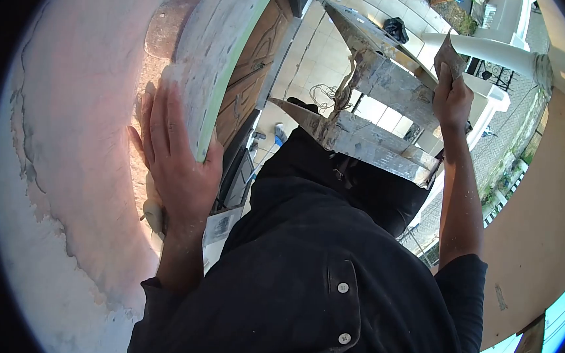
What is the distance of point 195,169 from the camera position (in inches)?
8.36

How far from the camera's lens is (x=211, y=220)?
125.7 centimetres

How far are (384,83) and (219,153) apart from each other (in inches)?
10.97

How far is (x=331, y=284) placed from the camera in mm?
185

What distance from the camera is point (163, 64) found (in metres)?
0.18

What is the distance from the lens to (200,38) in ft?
0.56

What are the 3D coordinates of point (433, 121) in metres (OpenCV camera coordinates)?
(0.292, -0.108, 0.299)

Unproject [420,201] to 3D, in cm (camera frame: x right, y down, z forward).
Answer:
(38.1, 7.2, 46.3)

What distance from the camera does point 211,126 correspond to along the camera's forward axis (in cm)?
23.2

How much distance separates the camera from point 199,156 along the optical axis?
0.24 meters

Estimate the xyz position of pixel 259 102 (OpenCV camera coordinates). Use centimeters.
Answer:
(-32.2, -101.1, 263.2)

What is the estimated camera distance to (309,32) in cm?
204.0

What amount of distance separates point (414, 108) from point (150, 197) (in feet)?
1.51

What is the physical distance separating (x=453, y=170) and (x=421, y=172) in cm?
11.4

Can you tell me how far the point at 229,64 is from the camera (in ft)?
0.64
